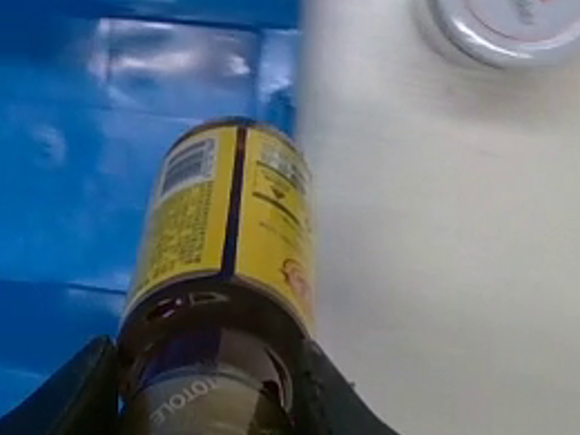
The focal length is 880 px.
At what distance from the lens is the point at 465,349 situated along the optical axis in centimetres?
40.3

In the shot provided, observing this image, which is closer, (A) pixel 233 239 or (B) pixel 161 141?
(A) pixel 233 239

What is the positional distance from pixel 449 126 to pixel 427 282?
0.231ft

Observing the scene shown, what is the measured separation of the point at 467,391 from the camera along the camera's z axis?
0.406 m

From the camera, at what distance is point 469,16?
0.288 m

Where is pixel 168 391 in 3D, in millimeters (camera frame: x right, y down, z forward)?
(-19, 27, 133)

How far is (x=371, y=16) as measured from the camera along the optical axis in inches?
15.03

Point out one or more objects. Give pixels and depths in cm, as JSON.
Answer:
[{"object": "small amber bottle", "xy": [226, 246], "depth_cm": 16.8}]

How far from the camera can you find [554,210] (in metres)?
0.390

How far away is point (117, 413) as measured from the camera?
138mm

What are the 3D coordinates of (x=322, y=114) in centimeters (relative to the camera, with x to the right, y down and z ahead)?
(1.4, -4.5, 39.0)

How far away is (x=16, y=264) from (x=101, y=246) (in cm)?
4.3

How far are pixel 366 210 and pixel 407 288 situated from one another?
0.132ft

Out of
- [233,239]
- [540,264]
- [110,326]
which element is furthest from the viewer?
[540,264]

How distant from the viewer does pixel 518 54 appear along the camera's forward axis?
28.9 cm

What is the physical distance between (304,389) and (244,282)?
0.121ft

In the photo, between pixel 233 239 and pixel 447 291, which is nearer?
pixel 233 239

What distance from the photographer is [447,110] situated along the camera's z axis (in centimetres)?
38.6
